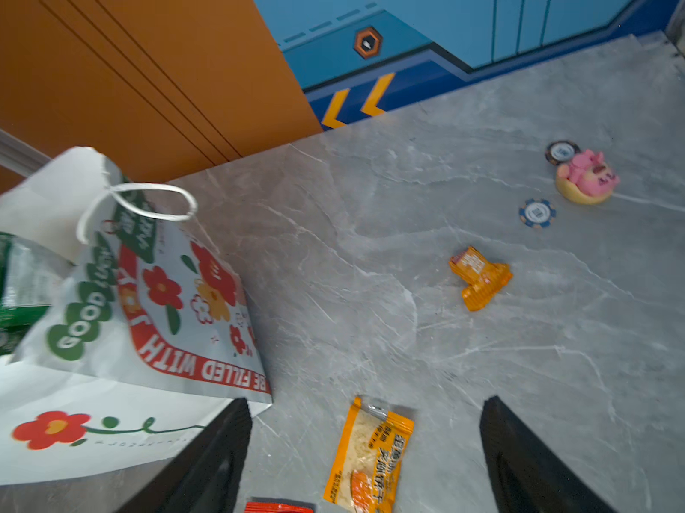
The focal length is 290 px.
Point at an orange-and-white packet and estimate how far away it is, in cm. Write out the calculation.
Pixel: (361, 487)
Endpoints: (338, 449), (400, 468)
Size in the image = √((400 − 338)² + (468 − 449)²) = 65 px
Physical size ≈ 6.9 cm
Depth = focal length × physical size ÷ size in the image = 290 × 6.9 ÷ 65 = 30.8 cm
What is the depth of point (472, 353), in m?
0.330
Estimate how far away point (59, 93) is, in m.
0.510
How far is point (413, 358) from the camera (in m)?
0.348
